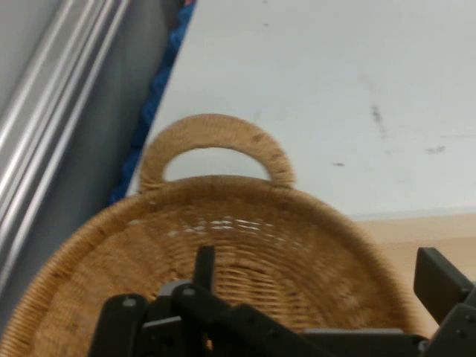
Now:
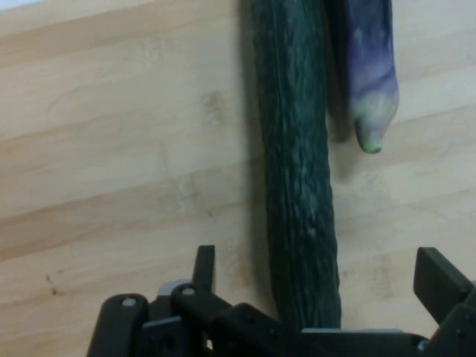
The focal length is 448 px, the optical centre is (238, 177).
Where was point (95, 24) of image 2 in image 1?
out of view
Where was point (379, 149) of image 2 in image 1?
out of view
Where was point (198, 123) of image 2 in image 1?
out of view
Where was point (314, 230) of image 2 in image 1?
out of view
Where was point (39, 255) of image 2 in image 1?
out of view
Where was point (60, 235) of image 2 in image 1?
out of view
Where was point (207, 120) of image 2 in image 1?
out of view
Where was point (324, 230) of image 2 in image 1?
out of view
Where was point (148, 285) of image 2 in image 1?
out of view
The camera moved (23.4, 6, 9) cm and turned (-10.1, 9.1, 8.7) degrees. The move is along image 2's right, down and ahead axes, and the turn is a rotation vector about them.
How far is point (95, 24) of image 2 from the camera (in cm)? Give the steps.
Match in image 1: out of view, so can't triangulate
Estimated depth ≈ 29.1 cm
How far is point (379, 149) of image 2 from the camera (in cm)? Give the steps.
Match in image 1: out of view, so can't triangulate
Estimated depth ≈ 23.5 cm
